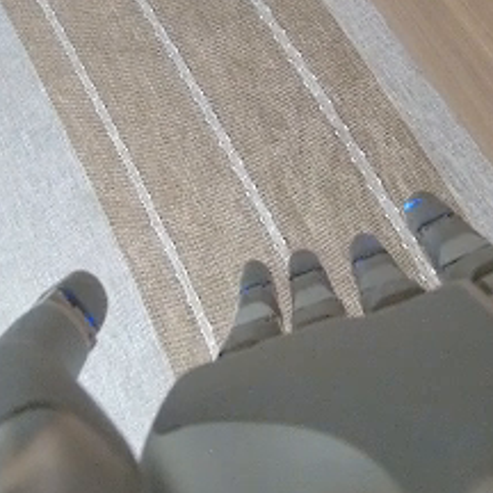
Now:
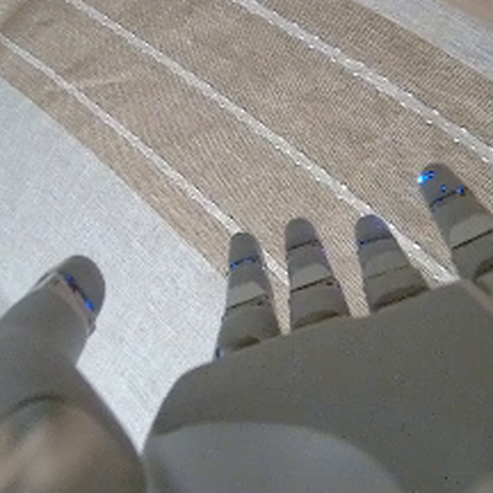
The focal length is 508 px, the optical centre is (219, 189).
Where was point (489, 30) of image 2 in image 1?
[417, 74]
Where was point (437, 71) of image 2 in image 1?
[360, 91]
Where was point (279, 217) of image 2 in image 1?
[173, 166]
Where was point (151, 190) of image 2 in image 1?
[60, 88]
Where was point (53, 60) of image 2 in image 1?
out of view
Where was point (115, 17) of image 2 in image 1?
out of view
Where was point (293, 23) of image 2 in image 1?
out of view
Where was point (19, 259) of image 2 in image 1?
out of view
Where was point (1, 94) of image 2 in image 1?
out of view
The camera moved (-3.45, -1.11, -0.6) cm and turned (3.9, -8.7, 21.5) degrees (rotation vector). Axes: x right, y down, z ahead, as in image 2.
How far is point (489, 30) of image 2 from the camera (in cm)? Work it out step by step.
In image 1: (417, 74)
Lens distortion: small, but non-square pixels can throw off triangulation
Depth by eye ≈ 47.7 cm
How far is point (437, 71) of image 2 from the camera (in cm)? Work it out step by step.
In image 1: (360, 91)
Lens distortion: small, but non-square pixels can throw off triangulation
Depth by eye ≈ 49.7 cm
